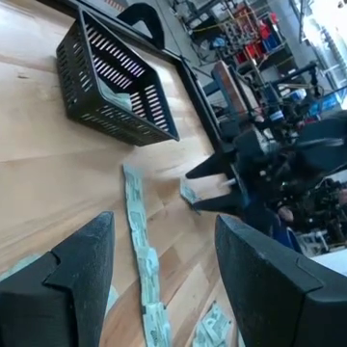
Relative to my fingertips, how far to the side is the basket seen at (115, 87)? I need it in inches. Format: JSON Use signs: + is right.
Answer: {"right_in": -1.8}
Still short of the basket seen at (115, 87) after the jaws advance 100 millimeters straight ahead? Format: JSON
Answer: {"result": true}
